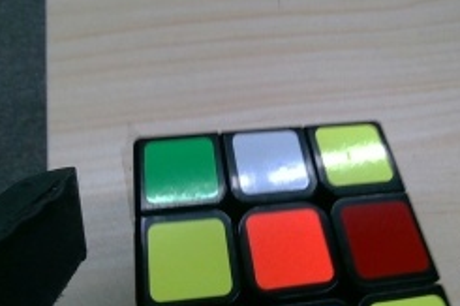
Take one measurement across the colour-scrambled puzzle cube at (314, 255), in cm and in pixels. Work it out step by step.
Real size ≈ 5.6 cm
Edges: (135, 259), (428, 254)
Size in pixels = √((428 - 135)² + (259 - 254)²) = 293 px
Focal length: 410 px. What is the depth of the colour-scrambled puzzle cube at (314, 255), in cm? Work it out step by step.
Depth = focal length · real size / size in pixels = 410 · 5.6 / 293 = 7.8 cm
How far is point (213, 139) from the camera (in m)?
0.089
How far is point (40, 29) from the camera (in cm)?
105.8
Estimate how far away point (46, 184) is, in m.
0.082
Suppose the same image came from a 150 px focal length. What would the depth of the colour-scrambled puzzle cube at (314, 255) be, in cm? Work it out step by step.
Depth = focal length · real size / size in pixels = 150 · 5.6 / 293 = 2.9 cm
